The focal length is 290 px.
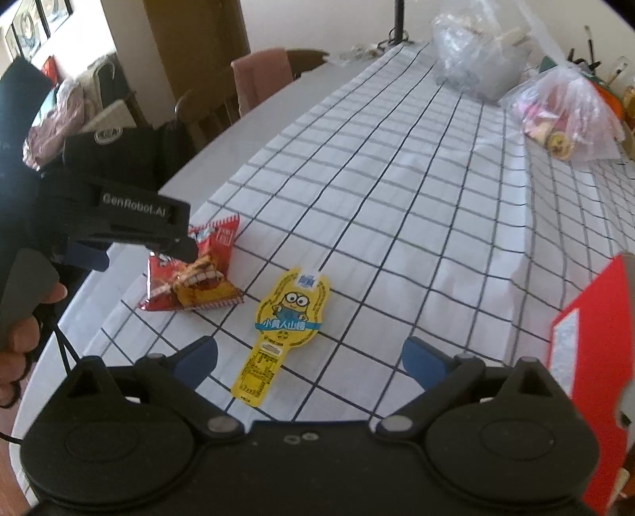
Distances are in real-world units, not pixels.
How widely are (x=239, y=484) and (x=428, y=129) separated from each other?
1.502 feet

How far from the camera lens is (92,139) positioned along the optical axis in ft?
1.63

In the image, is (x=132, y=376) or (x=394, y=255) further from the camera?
(x=394, y=255)

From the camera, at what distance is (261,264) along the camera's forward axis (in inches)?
10.66

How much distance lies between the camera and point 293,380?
0.21 meters

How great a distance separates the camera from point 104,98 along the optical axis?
121.4 centimetres

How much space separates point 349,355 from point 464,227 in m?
0.18

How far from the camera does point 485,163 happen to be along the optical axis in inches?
12.78

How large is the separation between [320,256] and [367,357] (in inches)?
4.00

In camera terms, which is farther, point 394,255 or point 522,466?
point 394,255

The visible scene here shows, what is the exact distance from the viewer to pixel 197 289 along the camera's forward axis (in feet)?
0.75

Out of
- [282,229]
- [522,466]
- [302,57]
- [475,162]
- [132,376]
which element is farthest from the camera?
[302,57]

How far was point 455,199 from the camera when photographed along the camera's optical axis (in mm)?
294

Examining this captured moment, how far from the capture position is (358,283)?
250 mm

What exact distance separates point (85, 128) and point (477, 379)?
6.046 ft

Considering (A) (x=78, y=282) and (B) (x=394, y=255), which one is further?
(A) (x=78, y=282)

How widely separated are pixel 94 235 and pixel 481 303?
28.0cm

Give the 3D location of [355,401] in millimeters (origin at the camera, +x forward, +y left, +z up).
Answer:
(195, -31, -94)

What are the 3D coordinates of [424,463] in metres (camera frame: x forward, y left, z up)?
(0.044, -0.021, -0.036)

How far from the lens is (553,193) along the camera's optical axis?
0.954 ft

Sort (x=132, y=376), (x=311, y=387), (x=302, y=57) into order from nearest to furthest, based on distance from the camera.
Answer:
1. (x=132, y=376)
2. (x=311, y=387)
3. (x=302, y=57)

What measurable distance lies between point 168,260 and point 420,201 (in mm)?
261

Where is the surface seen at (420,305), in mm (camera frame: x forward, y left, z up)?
(231, -89, -30)
